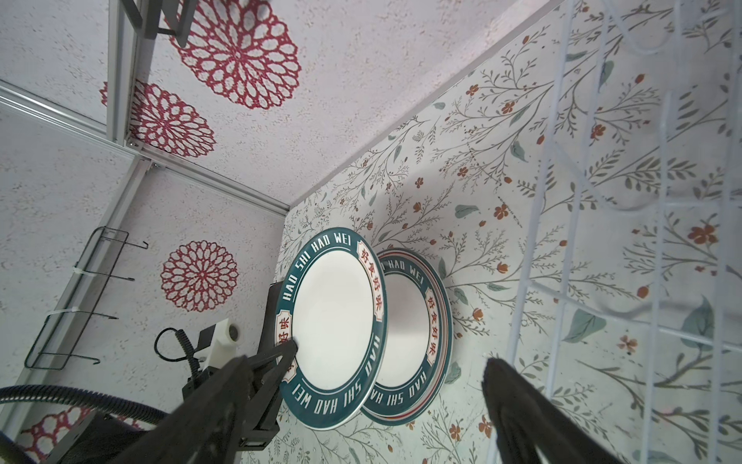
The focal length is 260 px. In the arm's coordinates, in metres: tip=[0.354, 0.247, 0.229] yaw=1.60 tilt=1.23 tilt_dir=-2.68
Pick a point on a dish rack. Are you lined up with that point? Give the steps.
Dish rack: pixel (658, 207)
Going straight down, the gripper lands at: (563, 388)
Error right in the image ≈ 0.105 m
Error up in the image ≈ 0.111 m
Image right, in the arm's axes = (cos(yaw), sin(yaw)) = (cos(1.60), sin(1.60)) = (-0.029, 1.000)
Image up, in the arm's axes = (-sin(yaw), cos(yaw)) = (-1.000, -0.029)
Move = error right × image right + error up × image up = 0.105 × (-0.029, 1.000) + 0.111 × (-1.000, -0.029) = (-0.114, 0.102) m
New position = tip + move = (0.354, 0.247) + (-0.114, 0.102) = (0.240, 0.349) m
Length of the move = √((-0.114)² + 0.102²) = 0.153 m
Lined up (within 0.02 m)? 0.153 ≥ 0.02, so no
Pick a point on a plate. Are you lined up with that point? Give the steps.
Plate: pixel (331, 308)
Going straight down, the gripper lands at: (563, 388)
Error right in the image ≈ -0.167 m
Error up in the image ≈ 0.076 m
Image right, in the arm's axes = (cos(yaw), sin(yaw)) = (cos(1.60), sin(1.60)) = (-0.029, 1.000)
Image up, in the arm's axes = (-sin(yaw), cos(yaw)) = (-1.000, -0.029)
Move = error right × image right + error up × image up = -0.167 × (-0.029, 1.000) + 0.076 × (-1.000, -0.029) = (-0.071, -0.169) m
New position = tip + move = (0.354, 0.247) + (-0.071, -0.169) = (0.283, 0.078) m
Length of the move = √((-0.071)² + (-0.169)²) = 0.183 m
Lined up (within 0.02 m)? 0.183 ≥ 0.02, so no
